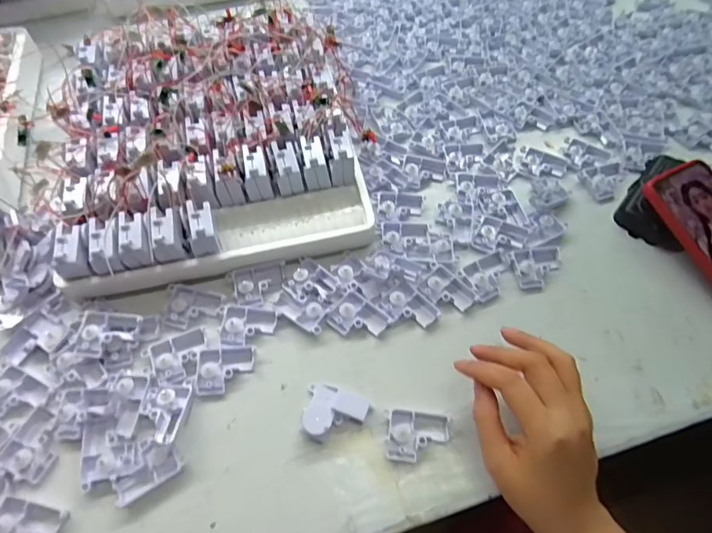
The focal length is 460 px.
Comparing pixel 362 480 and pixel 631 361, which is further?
pixel 631 361

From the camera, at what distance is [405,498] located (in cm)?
34.4

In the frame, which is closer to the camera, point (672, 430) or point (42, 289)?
point (672, 430)

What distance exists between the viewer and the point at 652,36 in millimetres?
604

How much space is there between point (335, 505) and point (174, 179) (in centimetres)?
30.1

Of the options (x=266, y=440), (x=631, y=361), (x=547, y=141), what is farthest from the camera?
(x=547, y=141)

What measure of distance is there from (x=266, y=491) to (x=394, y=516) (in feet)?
0.31

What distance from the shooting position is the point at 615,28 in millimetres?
606

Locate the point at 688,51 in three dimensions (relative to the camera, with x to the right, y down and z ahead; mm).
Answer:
(431, -279, 587)

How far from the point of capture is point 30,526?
12.90 inches

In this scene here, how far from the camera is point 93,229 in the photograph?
15.13 inches

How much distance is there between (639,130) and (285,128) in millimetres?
398

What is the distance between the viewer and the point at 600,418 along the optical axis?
1.248ft

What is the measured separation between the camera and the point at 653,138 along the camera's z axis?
20.09 inches

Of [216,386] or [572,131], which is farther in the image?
[572,131]

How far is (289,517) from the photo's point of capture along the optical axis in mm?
336

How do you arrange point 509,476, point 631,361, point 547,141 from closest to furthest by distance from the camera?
point 509,476
point 631,361
point 547,141

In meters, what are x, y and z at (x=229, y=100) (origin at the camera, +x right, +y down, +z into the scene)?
(-0.128, -0.168, 0.458)

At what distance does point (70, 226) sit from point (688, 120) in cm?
65.3

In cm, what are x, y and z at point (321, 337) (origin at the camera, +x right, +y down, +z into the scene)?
(-3.0, 6.1, 40.1)

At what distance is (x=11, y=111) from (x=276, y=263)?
335mm

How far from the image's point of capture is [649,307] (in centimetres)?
41.9

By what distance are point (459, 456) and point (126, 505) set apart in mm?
243
